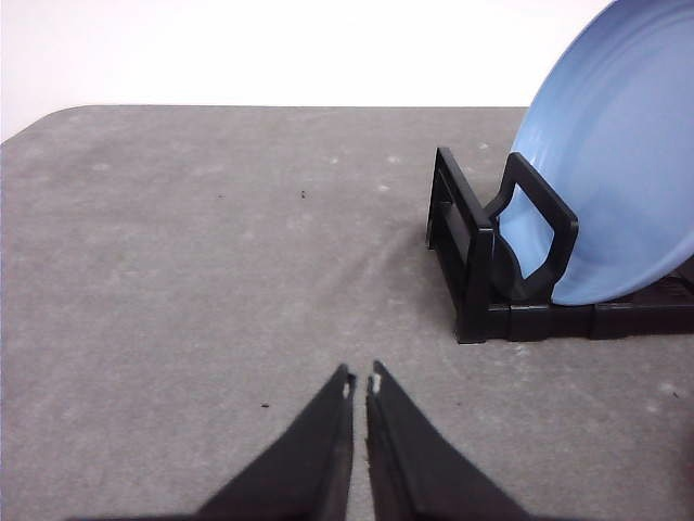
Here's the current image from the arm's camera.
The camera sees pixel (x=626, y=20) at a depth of 31.7 centimeters.
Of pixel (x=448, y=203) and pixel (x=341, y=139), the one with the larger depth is pixel (x=341, y=139).
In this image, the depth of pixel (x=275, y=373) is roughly 27.4 centimeters.
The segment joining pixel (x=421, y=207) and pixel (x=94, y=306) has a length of 27.0 centimeters.
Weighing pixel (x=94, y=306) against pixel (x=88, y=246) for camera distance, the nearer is pixel (x=94, y=306).
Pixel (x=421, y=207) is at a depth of 44.6 centimeters.
